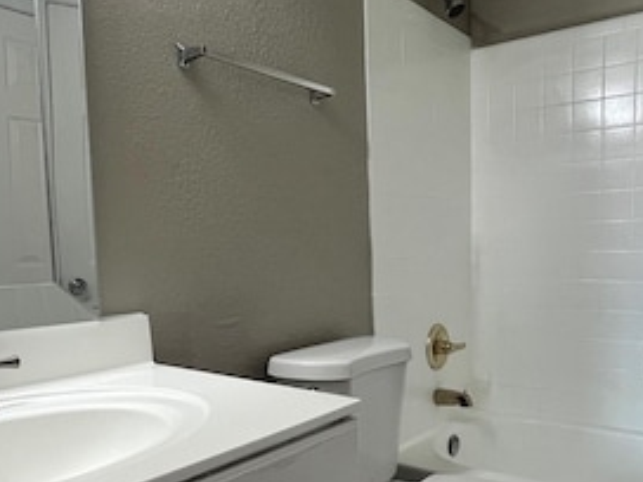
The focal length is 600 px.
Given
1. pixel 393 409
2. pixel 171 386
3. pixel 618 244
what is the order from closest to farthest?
pixel 171 386 < pixel 393 409 < pixel 618 244

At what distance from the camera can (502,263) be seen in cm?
240

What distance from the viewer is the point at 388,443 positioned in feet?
4.99

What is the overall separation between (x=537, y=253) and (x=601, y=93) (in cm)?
62

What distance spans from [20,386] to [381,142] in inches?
51.7

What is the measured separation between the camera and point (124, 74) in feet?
4.15

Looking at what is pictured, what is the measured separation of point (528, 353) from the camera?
2.32 metres

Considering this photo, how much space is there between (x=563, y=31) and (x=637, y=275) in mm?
940

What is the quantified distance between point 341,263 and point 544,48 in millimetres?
1235

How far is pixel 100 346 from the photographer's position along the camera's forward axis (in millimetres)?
1137

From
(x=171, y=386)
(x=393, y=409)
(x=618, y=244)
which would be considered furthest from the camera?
(x=618, y=244)

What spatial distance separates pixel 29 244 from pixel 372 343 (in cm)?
87

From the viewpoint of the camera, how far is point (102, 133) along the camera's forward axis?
4.00 feet

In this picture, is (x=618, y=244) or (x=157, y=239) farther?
(x=618, y=244)

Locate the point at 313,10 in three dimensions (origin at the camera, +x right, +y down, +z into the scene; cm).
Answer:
(-1, -62, 174)

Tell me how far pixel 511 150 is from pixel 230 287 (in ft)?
4.70

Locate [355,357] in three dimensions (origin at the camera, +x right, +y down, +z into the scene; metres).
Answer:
(0.09, 0.29, 1.42)

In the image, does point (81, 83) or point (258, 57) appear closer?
point (81, 83)

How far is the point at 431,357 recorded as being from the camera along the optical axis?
7.05 feet

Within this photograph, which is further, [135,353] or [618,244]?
[618,244]

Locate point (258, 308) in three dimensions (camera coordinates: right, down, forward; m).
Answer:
(-0.15, 0.18, 1.52)

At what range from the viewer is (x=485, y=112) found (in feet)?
8.07

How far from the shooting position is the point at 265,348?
60.4 inches
